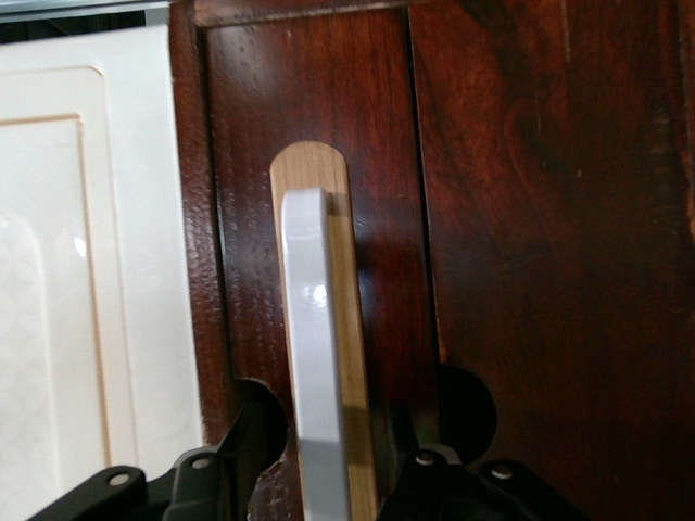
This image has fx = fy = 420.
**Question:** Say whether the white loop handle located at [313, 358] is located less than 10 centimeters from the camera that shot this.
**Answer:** no

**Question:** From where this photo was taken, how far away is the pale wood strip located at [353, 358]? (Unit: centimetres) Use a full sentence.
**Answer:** From the viewpoint of this photo, the pale wood strip located at [353, 358] is 15.8 centimeters away.

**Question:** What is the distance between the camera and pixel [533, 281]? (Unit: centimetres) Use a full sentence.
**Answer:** The estimated depth of pixel [533, 281] from the camera is 15.6 centimeters.

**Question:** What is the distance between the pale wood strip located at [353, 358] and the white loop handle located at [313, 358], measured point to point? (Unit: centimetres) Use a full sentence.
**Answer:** Taking depth into account, the pale wood strip located at [353, 358] and the white loop handle located at [313, 358] are 2.9 centimeters apart.

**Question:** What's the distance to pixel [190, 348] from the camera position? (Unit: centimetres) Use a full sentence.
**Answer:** The depth of pixel [190, 348] is 16.9 centimeters.

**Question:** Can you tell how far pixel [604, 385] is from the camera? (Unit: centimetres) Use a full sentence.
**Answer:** Seen from the camera, pixel [604, 385] lies at a depth of 15.6 centimeters.

